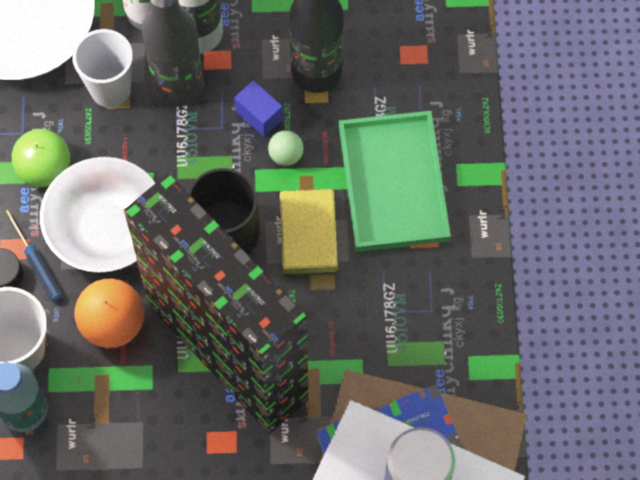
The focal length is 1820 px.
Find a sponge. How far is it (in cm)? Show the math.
Pixel: (308, 232)
Edge pixels: (307, 190), (310, 274)
Apparent size = √((310 − 307)² + (274 − 190)²) = 84 px
Physical size ≈ 9.7 cm
Distance from the camera = focal length × physical size / apparent size = 1820 × 9.7 / 84 = 210.2 cm
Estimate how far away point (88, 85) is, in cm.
205.7
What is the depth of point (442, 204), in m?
2.053
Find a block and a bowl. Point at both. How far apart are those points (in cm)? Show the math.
Block: pixel (258, 108), depth ≈ 207.4 cm
Bowl: pixel (93, 213), depth ≈ 206.2 cm
Difference in the image plane ≈ 22.2 cm
Depth difference = 207.4 − 206.2 = 1.2 cm
Straight-line distance = √(difference in the image plane² + depth difference²) = √(22.2² + 1.2²) = 22.2 cm
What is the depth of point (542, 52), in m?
3.049
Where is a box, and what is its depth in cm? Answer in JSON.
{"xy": [220, 303], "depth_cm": 172.3}
